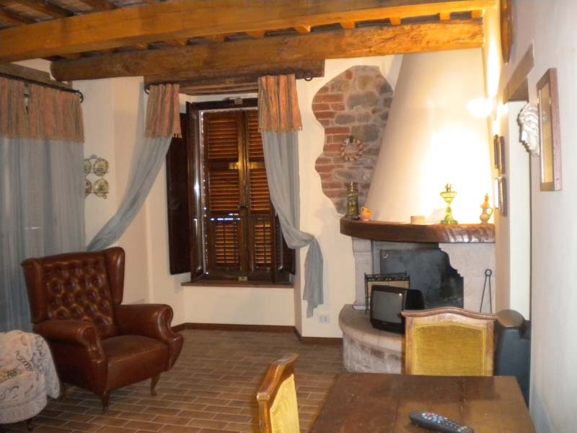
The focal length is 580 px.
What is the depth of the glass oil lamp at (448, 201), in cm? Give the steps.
Endpoints: (448, 183), (449, 225)
Real span: about 30.6 cm
Span in the image = sqrt((449 - 448)^2 + (225 - 183)^2) = 42 px
Distance from the camera = focal length * real span / span in the image = 580 * 30.6 / 42 = 422.6 cm
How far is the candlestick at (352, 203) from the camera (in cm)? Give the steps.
Endpoints: (352, 181), (352, 219)
Real span: about 33.9 cm
Span in the image = 219 - 181 = 38 px
Distance from the camera = focal length * real span / span in the image = 580 * 33.9 / 38 = 517.4 cm
